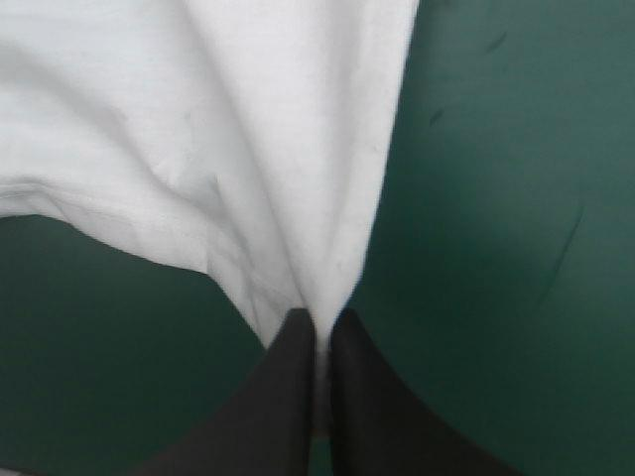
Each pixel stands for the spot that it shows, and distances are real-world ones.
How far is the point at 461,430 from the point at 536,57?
13.9 cm

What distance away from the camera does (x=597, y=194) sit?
16.8 cm

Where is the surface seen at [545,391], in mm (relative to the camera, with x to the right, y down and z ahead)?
(83, 64, 180)

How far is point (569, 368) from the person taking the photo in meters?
0.18

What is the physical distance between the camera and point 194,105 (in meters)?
0.19

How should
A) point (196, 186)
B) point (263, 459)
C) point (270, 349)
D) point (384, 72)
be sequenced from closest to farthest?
point (263, 459) < point (270, 349) < point (384, 72) < point (196, 186)

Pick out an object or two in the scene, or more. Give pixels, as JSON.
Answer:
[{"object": "T-shirt", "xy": [248, 148]}]

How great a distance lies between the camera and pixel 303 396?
80mm

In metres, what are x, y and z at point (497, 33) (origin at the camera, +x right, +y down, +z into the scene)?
(0.062, -0.062, 0.169)

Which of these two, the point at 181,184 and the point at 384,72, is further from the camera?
the point at 181,184

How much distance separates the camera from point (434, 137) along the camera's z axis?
17.8 centimetres

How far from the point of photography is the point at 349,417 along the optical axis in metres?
0.07

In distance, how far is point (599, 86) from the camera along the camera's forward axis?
6.48 inches

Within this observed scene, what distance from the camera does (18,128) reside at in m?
0.20

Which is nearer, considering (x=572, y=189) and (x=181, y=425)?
(x=572, y=189)

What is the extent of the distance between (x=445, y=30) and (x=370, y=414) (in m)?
0.14
